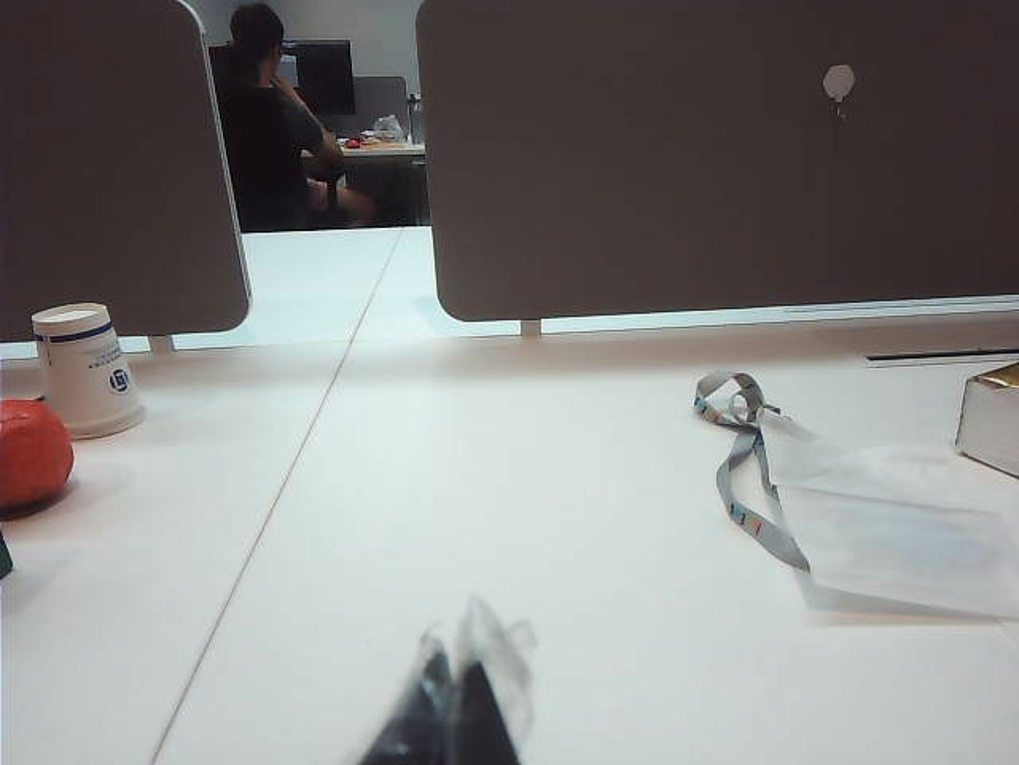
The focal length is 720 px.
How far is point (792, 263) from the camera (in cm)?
78.2
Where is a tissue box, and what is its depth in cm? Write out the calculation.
Pixel: (989, 421)
Endpoints: (987, 372), (987, 464)
Apparent span = 464 − 372 = 92 px
Actual span ≈ 6.5 cm
Distance from the camera = focal length × actual span / apparent span = 720 × 6.5 / 92 = 50.9 cm
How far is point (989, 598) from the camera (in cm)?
37.6
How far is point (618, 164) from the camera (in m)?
0.725
